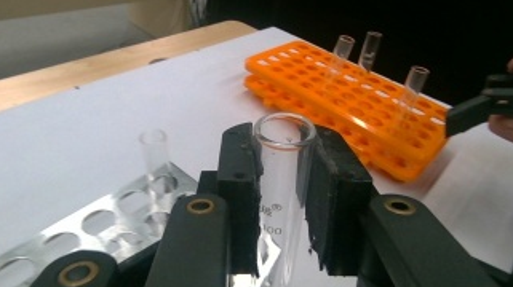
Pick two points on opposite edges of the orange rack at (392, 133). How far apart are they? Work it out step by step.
Actual span ~ 24.0 cm
Edge pixels: (247, 59), (437, 150)
Span in the image = sqrt((437 - 247)**2 + (150 - 59)**2) = 211 px
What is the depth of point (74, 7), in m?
1.49
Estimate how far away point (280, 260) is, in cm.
10.2
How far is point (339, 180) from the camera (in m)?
0.08
